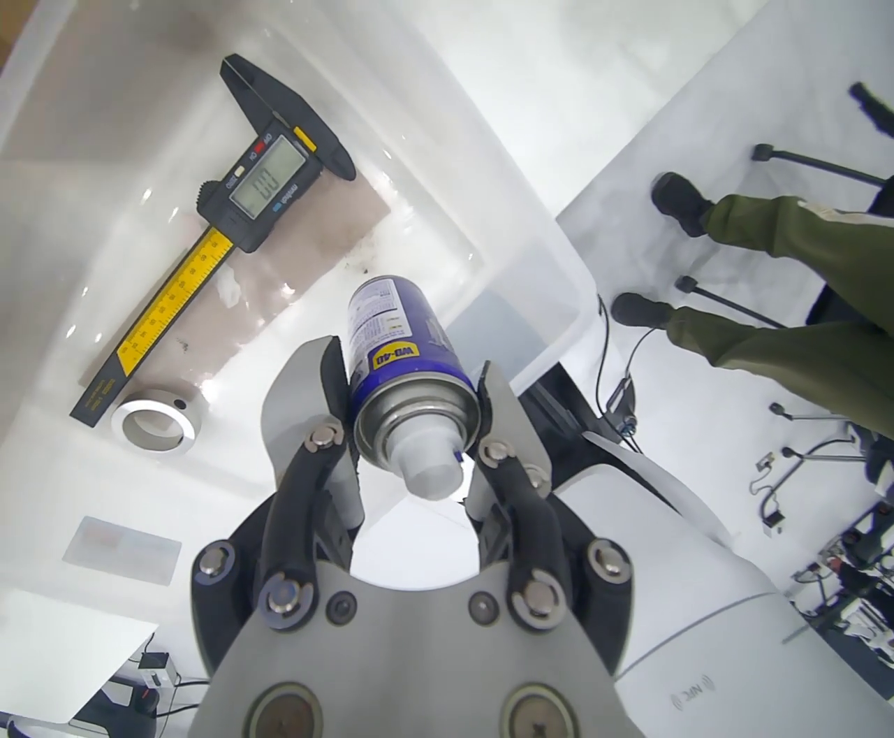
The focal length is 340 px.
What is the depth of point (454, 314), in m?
0.237
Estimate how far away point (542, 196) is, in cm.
21.1
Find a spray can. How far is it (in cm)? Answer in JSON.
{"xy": [414, 400], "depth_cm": 10.5}
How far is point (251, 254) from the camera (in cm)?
18.8
